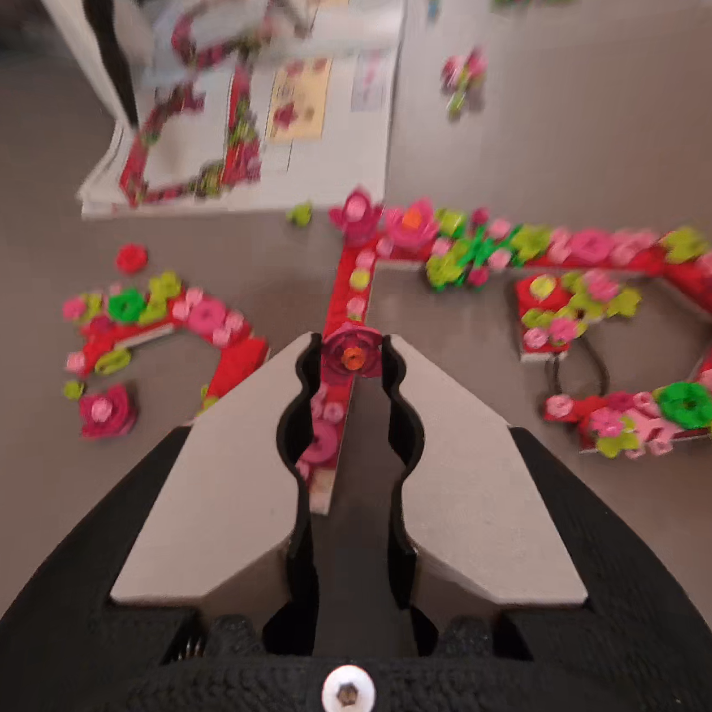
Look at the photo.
<question>Range to point (461, 596)?
(1) 11.7cm
(2) 6.4cm</question>
<answer>(2) 6.4cm</answer>
<question>Is point (169, 129) less than 20cm out from the lens?
(1) No
(2) Yes</question>
<answer>(1) No</answer>
<question>What is the depth value of point (533, 621)?
(1) 5.9cm
(2) 2.1cm
(3) 1.3cm
(4) 3.5cm</question>
<answer>(1) 5.9cm</answer>
<question>Is the camera more than 7.2cm away from point (365, 431)?
(1) Yes
(2) No</question>
<answer>(1) Yes</answer>
<question>Guess how far point (618, 406) is from the lens.
(1) 15.1cm
(2) 10.7cm
(3) 7.5cm</question>
<answer>(1) 15.1cm</answer>
<question>I want to know how far point (474, 365) is from the camera.
(1) 11.6cm
(2) 18.4cm</question>
<answer>(2) 18.4cm</answer>
<question>How far off is point (618, 406) from point (533, 621)?
(1) 4.5cm
(2) 18.0cm
(3) 11.3cm
(4) 7.1cm</question>
<answer>(3) 11.3cm</answer>
